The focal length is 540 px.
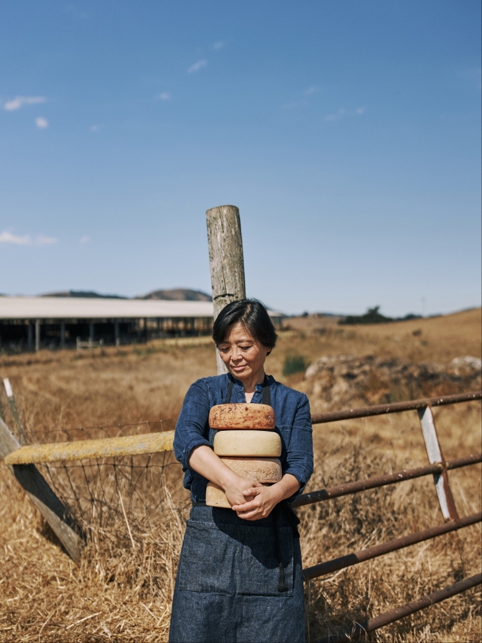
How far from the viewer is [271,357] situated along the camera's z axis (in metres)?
26.8

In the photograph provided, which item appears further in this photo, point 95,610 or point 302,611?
point 95,610

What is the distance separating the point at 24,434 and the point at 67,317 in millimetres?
30185

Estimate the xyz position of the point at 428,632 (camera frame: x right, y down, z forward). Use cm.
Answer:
(103, 171, 299)

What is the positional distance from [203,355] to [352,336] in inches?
642

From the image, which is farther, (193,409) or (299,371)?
(299,371)

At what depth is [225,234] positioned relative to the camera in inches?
108

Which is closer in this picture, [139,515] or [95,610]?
[95,610]

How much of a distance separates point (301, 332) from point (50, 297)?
71.9 feet

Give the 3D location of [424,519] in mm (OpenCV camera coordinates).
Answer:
(1606, 1736, 4758)

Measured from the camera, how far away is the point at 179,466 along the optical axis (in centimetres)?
571

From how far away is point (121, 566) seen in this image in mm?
2955

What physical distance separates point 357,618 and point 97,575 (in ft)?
4.75

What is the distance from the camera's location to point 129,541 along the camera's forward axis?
3047mm

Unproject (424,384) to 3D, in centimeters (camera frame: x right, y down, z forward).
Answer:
(470, 163, 1393)

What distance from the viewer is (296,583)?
1887 mm

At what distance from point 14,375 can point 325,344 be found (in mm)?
22373

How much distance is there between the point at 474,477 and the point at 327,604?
17.0 feet

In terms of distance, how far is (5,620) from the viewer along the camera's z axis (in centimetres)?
268

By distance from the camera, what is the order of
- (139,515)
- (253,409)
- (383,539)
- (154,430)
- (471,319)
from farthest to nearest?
1. (471,319)
2. (154,430)
3. (383,539)
4. (139,515)
5. (253,409)

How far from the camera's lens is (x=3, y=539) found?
3418mm

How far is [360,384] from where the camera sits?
13703mm

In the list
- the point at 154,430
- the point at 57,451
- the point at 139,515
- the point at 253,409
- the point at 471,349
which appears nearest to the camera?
the point at 253,409
